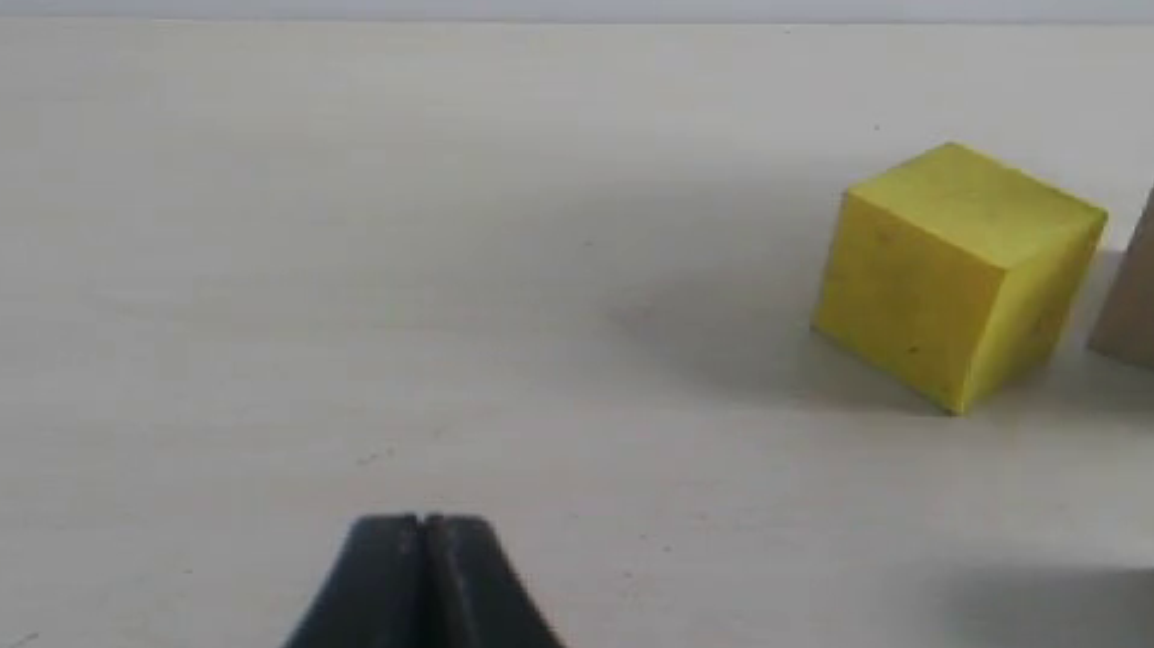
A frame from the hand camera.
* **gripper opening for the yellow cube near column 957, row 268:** 8.4 cm.
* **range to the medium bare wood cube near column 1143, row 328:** 42.1 cm.
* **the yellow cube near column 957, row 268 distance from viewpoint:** 37.6 cm.
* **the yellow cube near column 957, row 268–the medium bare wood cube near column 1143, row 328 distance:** 9.9 cm.
